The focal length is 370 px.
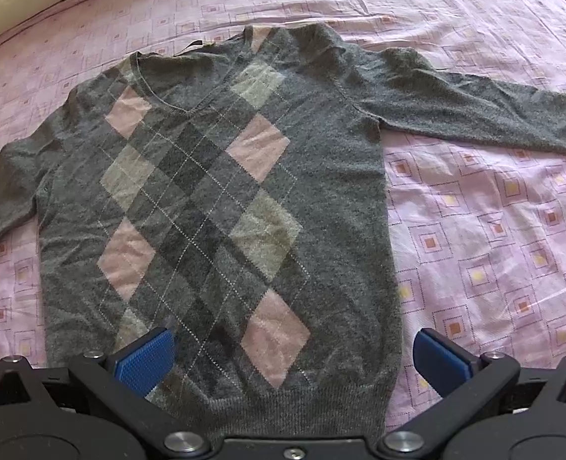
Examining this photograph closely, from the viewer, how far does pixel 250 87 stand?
17.01 inches

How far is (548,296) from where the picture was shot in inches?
12.28

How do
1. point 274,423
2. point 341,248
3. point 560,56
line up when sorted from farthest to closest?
1. point 560,56
2. point 341,248
3. point 274,423

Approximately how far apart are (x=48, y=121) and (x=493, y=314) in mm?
600

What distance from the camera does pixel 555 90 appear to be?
419 millimetres

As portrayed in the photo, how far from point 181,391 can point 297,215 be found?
0.656ft

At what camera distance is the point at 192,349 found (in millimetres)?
319

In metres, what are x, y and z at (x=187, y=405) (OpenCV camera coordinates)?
(-0.088, 0.158, 0.303)

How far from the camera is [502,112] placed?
39.8 cm

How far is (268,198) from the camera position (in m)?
0.372

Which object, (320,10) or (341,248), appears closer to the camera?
(341,248)

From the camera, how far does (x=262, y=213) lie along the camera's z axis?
0.367 m

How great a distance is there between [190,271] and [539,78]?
1.788 ft

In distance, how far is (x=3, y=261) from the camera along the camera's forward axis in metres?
0.375

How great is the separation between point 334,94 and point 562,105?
1.105 ft

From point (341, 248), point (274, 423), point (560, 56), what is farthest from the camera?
point (560, 56)

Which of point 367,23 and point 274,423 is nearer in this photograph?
point 274,423

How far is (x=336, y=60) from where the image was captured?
429 mm

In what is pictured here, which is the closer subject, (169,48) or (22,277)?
(22,277)

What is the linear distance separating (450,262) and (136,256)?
312mm

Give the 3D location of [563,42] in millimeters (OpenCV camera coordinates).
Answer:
(510, -354, 476)

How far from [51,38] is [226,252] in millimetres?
592

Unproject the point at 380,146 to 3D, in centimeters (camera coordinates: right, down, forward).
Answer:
(10.5, -9.1, 38.6)
